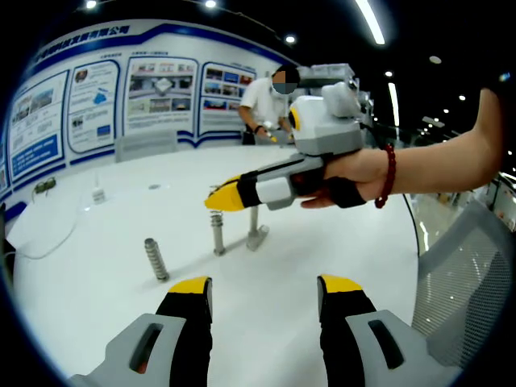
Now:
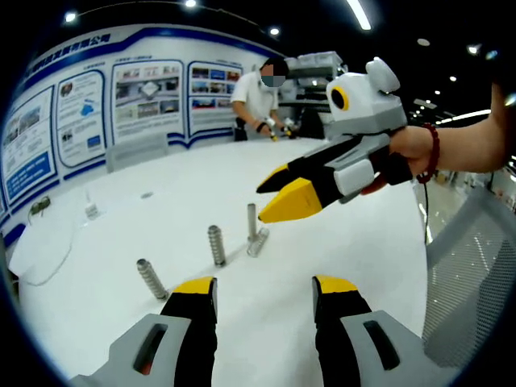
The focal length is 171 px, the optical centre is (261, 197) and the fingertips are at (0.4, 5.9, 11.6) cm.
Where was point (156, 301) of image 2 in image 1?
[156, 281]
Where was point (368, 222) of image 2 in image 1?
[362, 229]
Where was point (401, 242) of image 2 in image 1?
[392, 250]
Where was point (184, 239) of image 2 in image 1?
[187, 228]
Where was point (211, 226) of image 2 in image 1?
[215, 216]
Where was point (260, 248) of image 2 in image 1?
[260, 243]
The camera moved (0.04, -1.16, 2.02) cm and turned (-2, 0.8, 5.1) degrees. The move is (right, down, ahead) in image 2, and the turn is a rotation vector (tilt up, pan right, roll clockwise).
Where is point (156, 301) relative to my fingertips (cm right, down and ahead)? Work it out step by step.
In image 1: (156, 281)
Lens distortion: too large to triangulate
Estimated depth ≈ 14.1 cm
Right of the camera ≈ -12.0 cm
Down from the camera ≈ 11.8 cm
Offset = (right, down, depth) − fingertips = (-12.0, 11.8, 14.1) − (0.4, 5.9, 11.6) = (-12.4, 5.9, 2.5) cm
Between the fingers? no
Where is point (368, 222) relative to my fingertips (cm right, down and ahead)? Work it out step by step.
In image 1: (362, 229)
Lens distortion: too large to triangulate
Estimated depth ≈ 28.3 cm
Right of the camera ≈ 20.6 cm
Down from the camera ≈ 4.8 cm
Offset = (right, down, depth) − fingertips = (20.6, 4.8, 28.3) − (0.4, 5.9, 11.6) = (20.2, -1.1, 16.7) cm
Between the fingers? no
